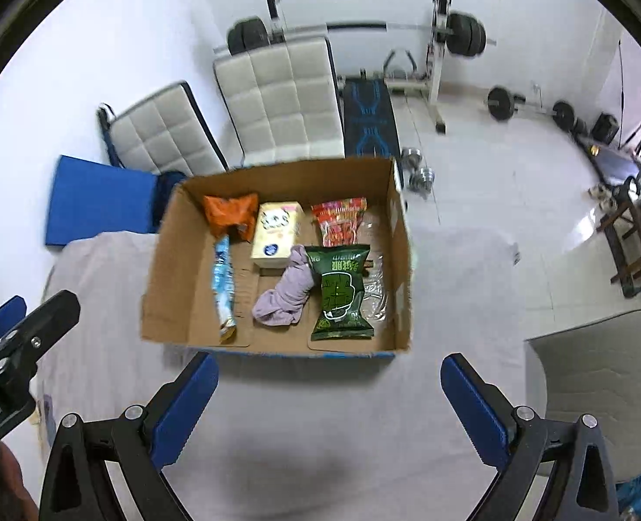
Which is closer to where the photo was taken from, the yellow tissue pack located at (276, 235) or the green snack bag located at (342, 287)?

green snack bag

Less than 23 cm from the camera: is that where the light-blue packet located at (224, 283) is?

No.

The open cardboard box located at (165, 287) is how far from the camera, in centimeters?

35.1

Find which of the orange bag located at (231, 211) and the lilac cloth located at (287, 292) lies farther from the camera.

orange bag

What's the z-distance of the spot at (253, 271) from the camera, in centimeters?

41.8

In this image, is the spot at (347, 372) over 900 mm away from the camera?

No.

